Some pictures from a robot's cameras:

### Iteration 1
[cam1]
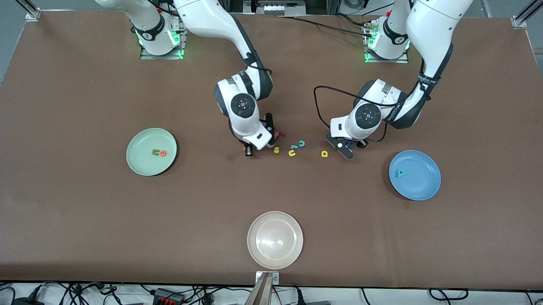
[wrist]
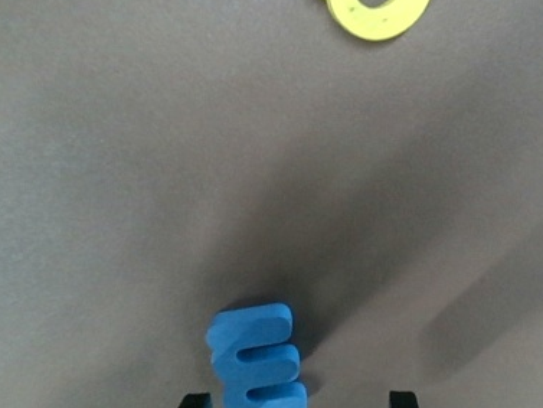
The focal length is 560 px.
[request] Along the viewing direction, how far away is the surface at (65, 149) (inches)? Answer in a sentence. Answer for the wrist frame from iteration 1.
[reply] Seen from the camera, the surface at (65, 149) lies at a depth of 5.8 in.

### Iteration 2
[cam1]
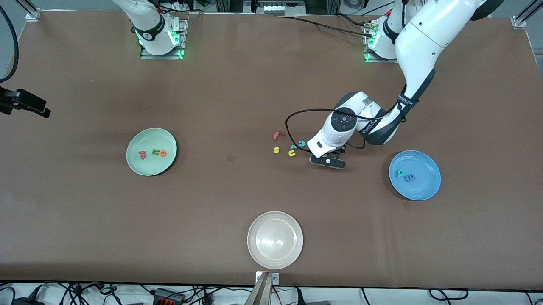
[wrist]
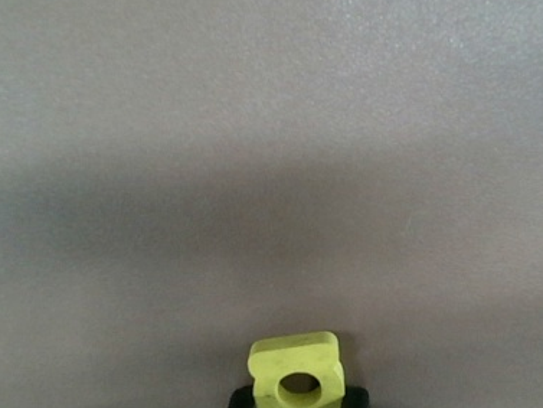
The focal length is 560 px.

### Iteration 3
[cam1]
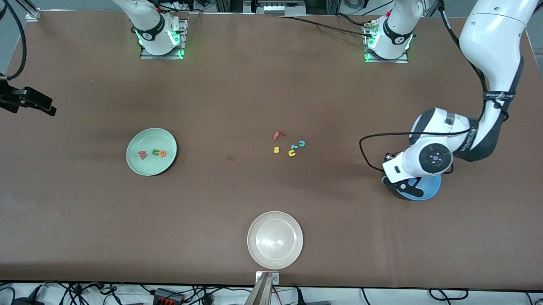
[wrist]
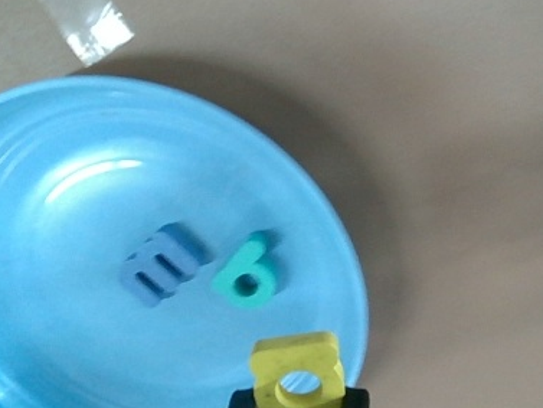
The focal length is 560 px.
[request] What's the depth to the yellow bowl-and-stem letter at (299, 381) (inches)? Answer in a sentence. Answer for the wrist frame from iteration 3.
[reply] The yellow bowl-and-stem letter at (299, 381) sits 5.9 in from the camera.
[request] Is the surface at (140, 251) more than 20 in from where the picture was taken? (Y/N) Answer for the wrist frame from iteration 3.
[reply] N.
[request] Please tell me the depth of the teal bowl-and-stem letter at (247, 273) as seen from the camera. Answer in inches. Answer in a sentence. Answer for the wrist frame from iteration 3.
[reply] The teal bowl-and-stem letter at (247, 273) lies at roughly 9.4 in from the camera.
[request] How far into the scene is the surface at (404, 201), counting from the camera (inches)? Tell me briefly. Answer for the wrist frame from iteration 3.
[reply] The surface at (404, 201) is at a depth of 8.9 in.
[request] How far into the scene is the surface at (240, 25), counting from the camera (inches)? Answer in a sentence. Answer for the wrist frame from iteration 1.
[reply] The camera's distance to the surface at (240, 25) comes out to 5.4 in.
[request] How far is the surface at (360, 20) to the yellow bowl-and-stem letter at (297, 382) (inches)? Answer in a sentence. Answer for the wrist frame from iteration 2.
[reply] The estimated distance from the yellow bowl-and-stem letter at (297, 382) to the surface at (360, 20) is 3.8 in.
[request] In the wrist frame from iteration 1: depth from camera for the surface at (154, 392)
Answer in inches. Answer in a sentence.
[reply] From where the picture was taken, the surface at (154, 392) is about 6.7 in away.
